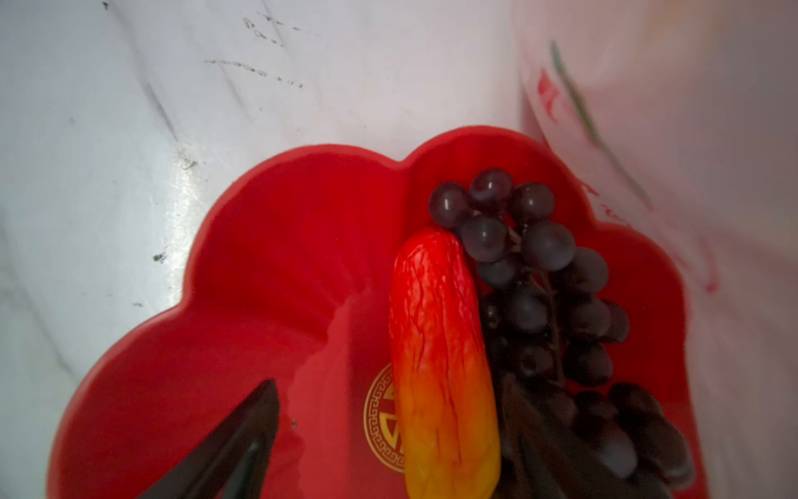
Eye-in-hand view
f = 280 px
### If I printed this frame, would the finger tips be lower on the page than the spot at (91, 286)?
Yes.

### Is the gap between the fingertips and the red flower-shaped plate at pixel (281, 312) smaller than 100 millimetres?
yes

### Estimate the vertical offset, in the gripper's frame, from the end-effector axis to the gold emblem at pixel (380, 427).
Move 0.061 metres down.

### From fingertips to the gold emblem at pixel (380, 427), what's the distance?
Looks like 0.068 metres.

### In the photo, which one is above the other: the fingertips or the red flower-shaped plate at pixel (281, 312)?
The red flower-shaped plate at pixel (281, 312) appears above the fingertips in the photo.

